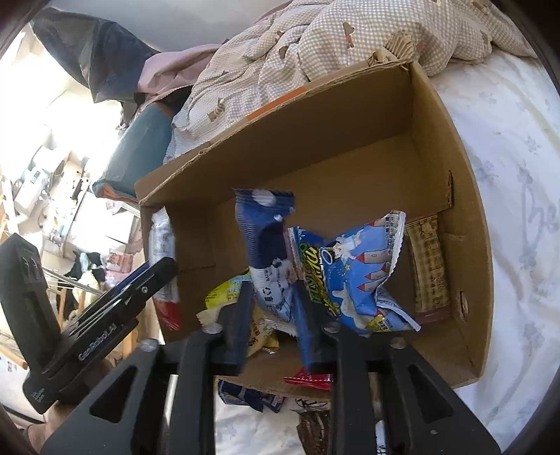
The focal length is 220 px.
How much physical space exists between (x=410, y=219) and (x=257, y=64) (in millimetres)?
500

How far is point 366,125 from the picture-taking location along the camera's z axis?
0.14 metres

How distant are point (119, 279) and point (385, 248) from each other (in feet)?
7.71

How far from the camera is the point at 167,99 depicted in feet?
2.20

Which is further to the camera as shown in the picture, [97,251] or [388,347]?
[97,251]

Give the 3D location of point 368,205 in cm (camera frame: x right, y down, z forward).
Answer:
(8.7, -2.5, 18.0)

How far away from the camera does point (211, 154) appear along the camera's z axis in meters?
0.15

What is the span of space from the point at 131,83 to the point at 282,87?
699 mm

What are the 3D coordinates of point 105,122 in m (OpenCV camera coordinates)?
(-2.435, -1.618, 2.152)

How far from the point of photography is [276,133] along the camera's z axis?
13.9 centimetres

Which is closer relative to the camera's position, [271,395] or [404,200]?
[404,200]

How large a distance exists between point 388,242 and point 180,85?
91.7 centimetres

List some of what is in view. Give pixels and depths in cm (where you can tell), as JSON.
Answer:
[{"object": "brown bar", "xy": [428, 265], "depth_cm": 14.1}, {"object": "open cardboard box", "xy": [350, 147], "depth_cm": 17.8}, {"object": "blue puffed snack bag", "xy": [354, 276], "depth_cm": 13.3}, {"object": "yellow packet", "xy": [226, 287], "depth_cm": 21.1}, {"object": "dark blue snack packet", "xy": [266, 242]}]

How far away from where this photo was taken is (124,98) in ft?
1.93

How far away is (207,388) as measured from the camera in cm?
4.9

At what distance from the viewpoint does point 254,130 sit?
13.1 centimetres

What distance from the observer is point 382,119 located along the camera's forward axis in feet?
0.43
